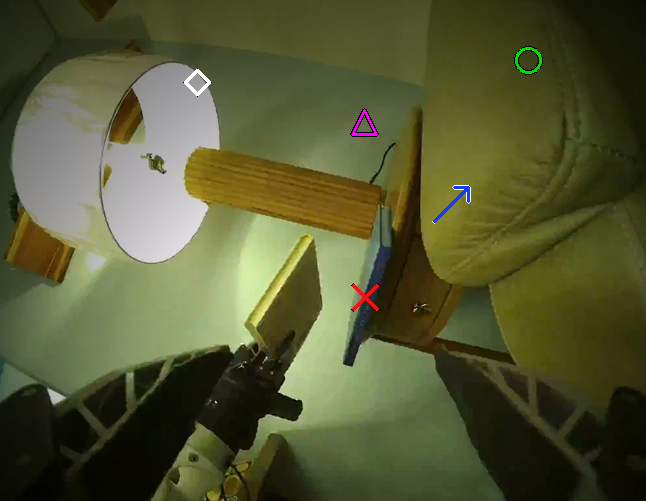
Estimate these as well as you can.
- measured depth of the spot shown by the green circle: 13.0 centimeters
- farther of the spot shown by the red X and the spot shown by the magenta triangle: The spot shown by the magenta triangle
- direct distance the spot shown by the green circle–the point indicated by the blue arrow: 7.1 centimeters
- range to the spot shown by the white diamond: 73.6 centimeters
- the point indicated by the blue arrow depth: 17.6 centimeters
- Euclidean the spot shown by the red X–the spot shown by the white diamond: 67.4 centimeters
